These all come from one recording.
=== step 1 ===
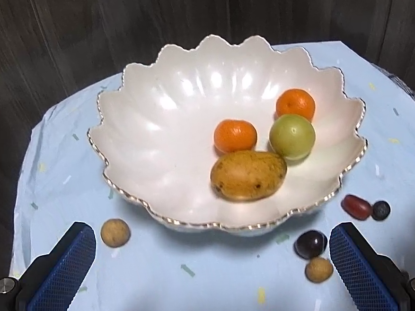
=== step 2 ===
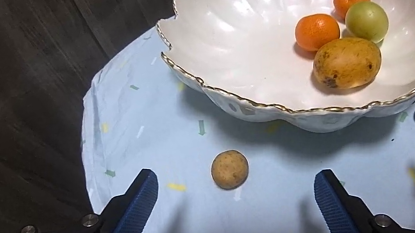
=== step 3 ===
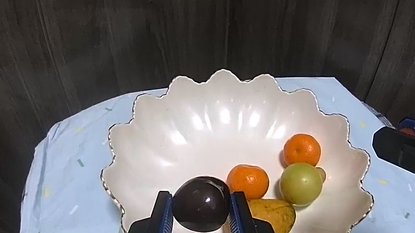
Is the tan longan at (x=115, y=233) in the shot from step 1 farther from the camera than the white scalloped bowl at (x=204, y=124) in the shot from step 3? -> No.
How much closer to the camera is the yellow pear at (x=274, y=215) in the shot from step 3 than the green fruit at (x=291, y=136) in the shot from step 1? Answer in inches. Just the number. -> 1.7
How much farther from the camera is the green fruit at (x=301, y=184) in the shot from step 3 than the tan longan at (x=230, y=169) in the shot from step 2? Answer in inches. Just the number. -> 3.6
